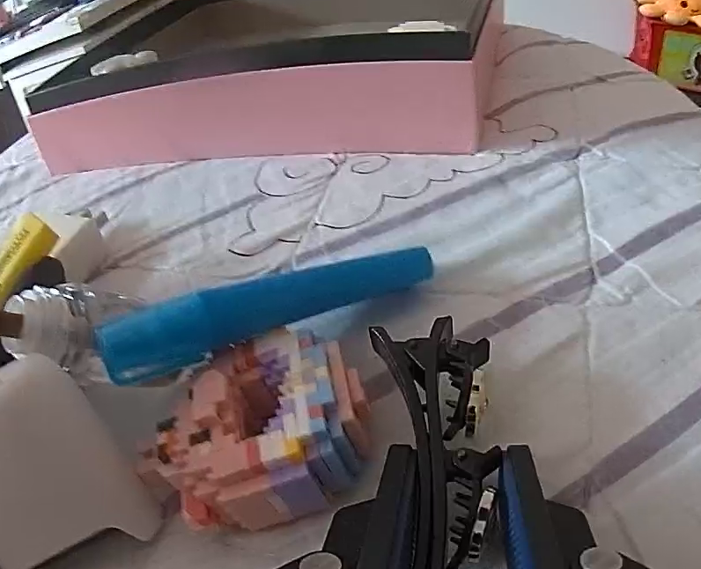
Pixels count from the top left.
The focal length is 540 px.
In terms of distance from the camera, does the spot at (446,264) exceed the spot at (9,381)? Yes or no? yes
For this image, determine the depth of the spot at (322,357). The spot at (322,357) sits about 13.7 centimetres away.
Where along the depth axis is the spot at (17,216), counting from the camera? Maybe 29.1 centimetres.
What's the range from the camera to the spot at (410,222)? 20.7 centimetres or so.
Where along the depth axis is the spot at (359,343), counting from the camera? 16.4 centimetres or so.
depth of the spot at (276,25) Maybe 45.6 centimetres.
